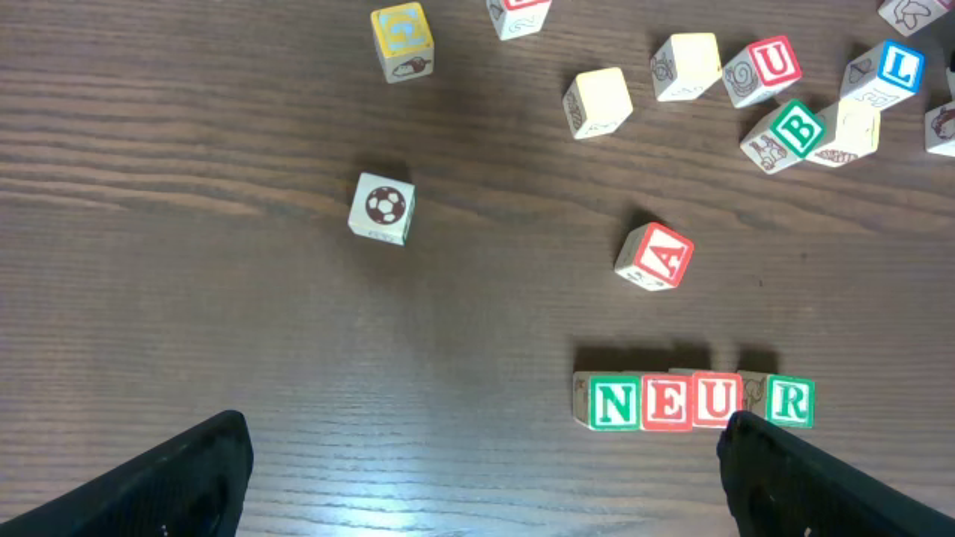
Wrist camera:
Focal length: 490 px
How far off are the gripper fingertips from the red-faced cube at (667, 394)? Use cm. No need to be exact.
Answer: Approximately 21 centimeters.
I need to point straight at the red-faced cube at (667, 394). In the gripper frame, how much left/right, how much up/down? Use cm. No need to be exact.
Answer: It's 10 centimeters to the right and 11 centimeters down.
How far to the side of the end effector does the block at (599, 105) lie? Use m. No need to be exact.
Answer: Best guess: 0.07 meters to the right.
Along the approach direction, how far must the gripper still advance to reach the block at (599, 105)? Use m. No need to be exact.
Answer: 0.23 meters or so.
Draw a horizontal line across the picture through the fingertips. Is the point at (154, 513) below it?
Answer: Yes.
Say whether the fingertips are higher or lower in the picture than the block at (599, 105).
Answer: In the picture, the fingertips appear lower than the block at (599, 105).
